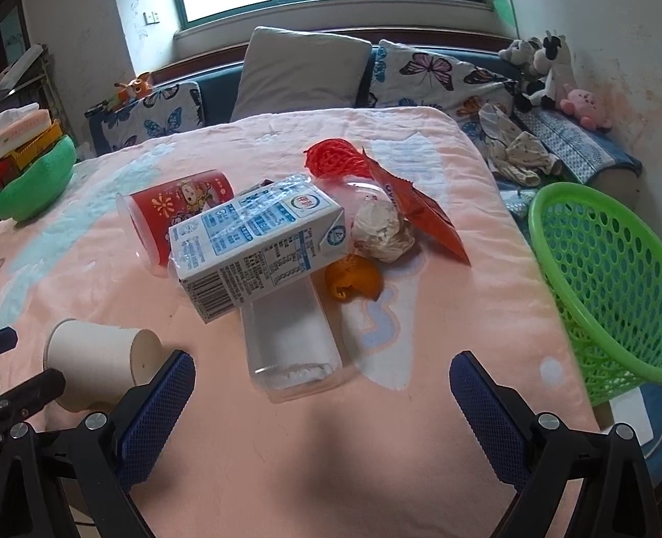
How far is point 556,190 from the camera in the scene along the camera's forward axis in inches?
11.62

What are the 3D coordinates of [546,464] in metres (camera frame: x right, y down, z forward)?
(0.049, 0.044, 0.049)

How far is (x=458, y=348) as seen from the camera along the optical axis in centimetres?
20.7

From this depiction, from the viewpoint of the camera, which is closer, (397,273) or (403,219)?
(403,219)

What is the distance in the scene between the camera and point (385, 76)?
105.0 cm

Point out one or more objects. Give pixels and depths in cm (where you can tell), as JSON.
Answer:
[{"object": "clear plastic box", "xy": [291, 344]}, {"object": "green basket", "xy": [618, 293]}, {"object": "milk carton", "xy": [258, 252], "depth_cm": 17.6}]

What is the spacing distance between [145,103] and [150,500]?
1.535 meters

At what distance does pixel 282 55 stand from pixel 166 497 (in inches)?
52.77

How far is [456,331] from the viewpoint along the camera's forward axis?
218 millimetres

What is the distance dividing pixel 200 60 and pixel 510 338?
1.862 meters

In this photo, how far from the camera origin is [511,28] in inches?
43.36

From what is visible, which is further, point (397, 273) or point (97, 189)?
point (97, 189)

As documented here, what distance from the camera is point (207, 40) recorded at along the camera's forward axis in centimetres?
153.2

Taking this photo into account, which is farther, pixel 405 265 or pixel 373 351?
pixel 405 265

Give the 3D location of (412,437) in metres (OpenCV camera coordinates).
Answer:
(0.050, 0.102, 0.169)

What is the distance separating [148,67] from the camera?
131.5cm

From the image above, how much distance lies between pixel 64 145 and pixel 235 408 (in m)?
0.701

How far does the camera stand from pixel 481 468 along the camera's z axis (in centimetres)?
14.6
